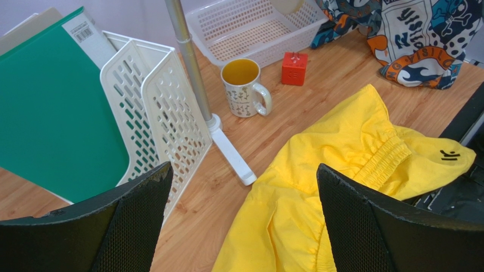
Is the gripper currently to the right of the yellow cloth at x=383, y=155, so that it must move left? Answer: no
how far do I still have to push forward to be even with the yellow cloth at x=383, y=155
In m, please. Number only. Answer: 0.200
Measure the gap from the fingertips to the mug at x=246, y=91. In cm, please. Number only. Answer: 40.2
